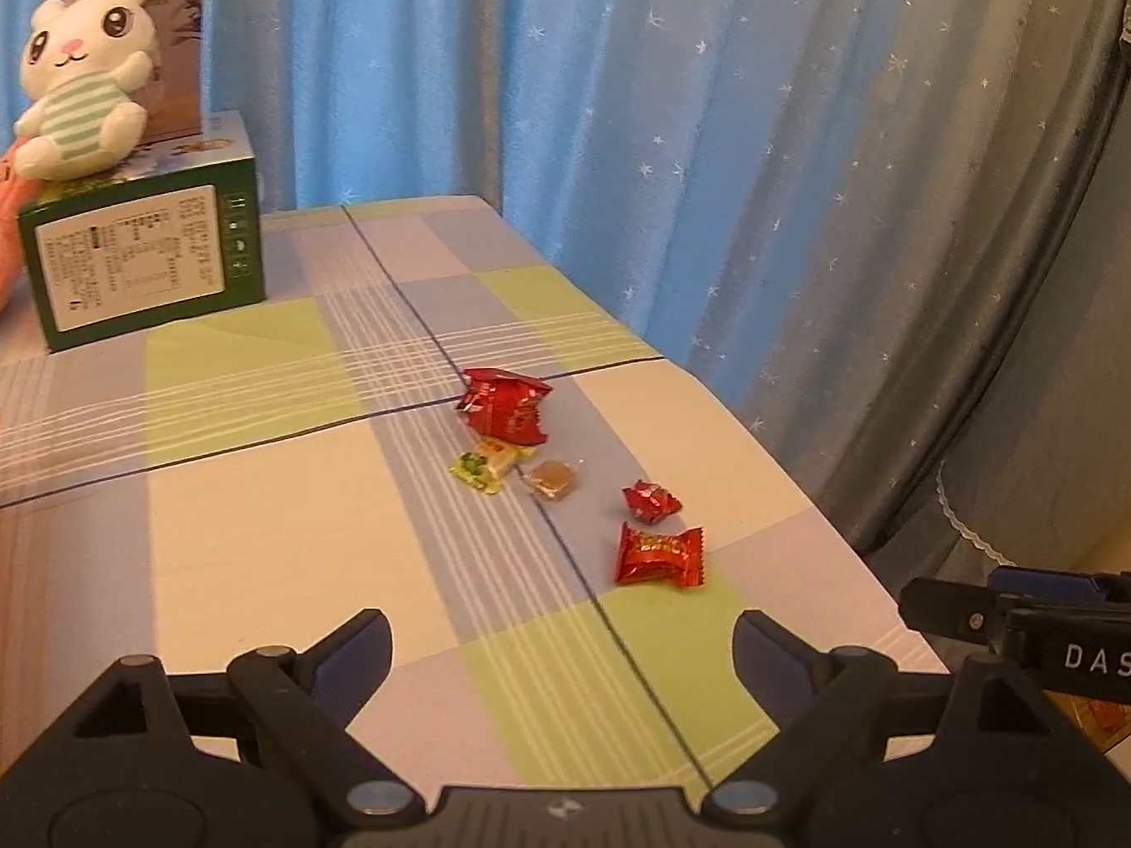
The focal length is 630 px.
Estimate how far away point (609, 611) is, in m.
0.309
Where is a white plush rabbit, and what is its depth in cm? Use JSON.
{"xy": [112, 64], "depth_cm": 30.5}
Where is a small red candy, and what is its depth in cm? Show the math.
Pixel: (674, 559)
Endpoints: (619, 553), (702, 557)
Span in the image = √((702 − 619)² + (557 − 553)²) = 83 px
Real span ≈ 4.5 cm
Depth = focal length × real span ÷ span in the image = 630 × 4.5 ÷ 83 = 34.2 cm
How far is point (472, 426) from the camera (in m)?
0.396
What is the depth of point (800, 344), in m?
1.062
